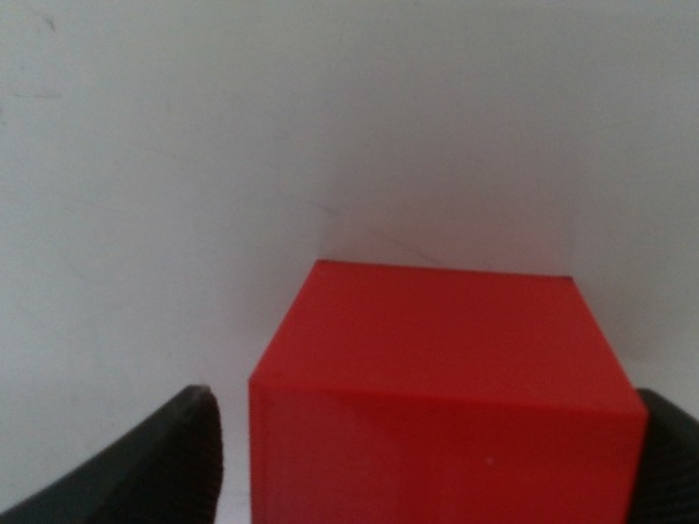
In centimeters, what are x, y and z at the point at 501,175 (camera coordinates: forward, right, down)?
(12.5, 2.9, -1.7)

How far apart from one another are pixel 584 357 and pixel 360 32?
69 millimetres

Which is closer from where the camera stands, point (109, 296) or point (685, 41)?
point (685, 41)

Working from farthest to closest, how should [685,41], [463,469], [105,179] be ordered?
[105,179]
[685,41]
[463,469]

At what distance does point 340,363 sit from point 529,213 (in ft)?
0.175

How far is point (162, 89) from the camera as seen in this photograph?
0.422ft

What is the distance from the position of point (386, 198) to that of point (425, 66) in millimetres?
26

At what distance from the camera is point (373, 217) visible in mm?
131

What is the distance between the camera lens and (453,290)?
123 millimetres

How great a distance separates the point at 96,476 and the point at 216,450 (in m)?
0.032

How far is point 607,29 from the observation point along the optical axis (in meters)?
0.115

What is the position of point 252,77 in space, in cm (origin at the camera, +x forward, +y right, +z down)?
(12.6, -1.8, -3.5)

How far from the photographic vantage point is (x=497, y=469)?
0.301 feet

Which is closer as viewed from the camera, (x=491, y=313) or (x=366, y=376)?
(x=366, y=376)

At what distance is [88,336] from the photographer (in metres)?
0.149

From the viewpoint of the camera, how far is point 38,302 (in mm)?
148

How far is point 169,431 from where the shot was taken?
98mm
